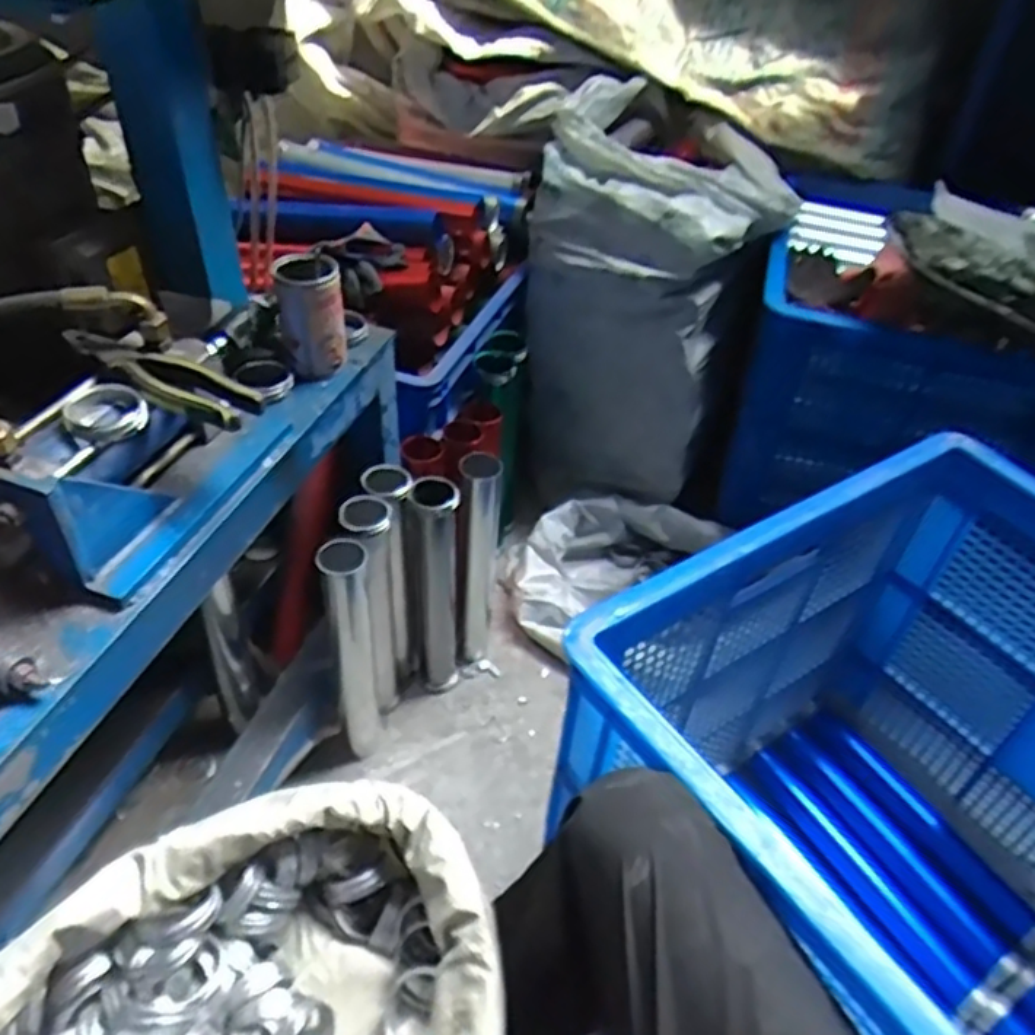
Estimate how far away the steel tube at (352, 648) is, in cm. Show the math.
Edge pixels: (338, 537), (359, 758)
Physical size parallel to the image plane ~ 27.2 cm
Apparent size = sqrt((359 - 338)**2 + (758 - 537)**2) = 222 px
Focal length ~ 820 px
Depth = focal length * physical size / apparent size = 820 * 27.2 / 222 = 100.5 cm
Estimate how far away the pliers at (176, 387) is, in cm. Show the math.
Edge pixels: (65, 333), (241, 421)
Physical size parallel to the image plane ~ 16.5 cm
Apparent size = sqrt((241 - 65)**2 + (421 - 333)**2) = 197 px
Depth = focal length * physical size / apparent size = 820 * 16.5 / 197 = 68.7 cm
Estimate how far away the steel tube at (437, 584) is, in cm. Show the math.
Edge pixels: (434, 476), (433, 691)
Physical size parallel to the image plane ~ 28.6 cm
Apparent size = sqrt((434 - 433)**2 + (691 - 476)**2) = 215 px
Depth = focal length * physical size / apparent size = 820 * 28.6 / 215 = 109.1 cm
